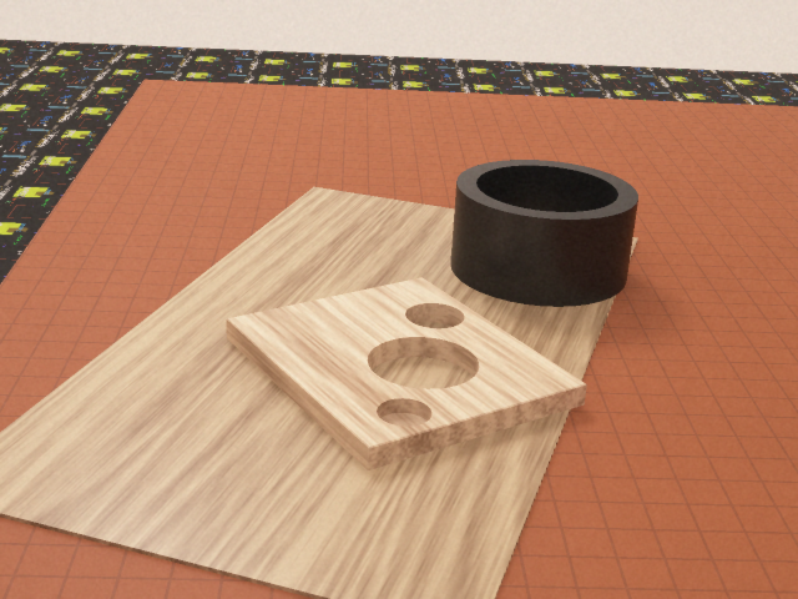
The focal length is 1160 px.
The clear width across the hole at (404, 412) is 23 mm.
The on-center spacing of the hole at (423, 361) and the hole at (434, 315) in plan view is 49 mm.
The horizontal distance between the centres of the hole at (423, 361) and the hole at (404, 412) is 46 mm.
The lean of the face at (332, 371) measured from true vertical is 90 deg.
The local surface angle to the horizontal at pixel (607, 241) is 90 deg.
